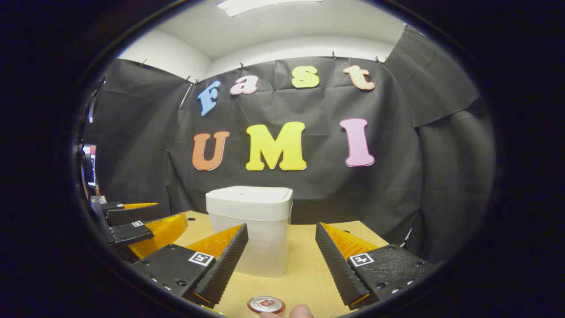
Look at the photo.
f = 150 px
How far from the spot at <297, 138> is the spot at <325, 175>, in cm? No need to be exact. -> 28 centimeters
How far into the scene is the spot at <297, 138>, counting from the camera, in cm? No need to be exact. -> 77 centimeters
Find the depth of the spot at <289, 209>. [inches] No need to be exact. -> 12 inches
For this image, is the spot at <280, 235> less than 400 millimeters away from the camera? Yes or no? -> Yes
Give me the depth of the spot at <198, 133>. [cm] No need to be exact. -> 92 centimeters
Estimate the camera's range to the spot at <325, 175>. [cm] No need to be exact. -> 70 centimeters
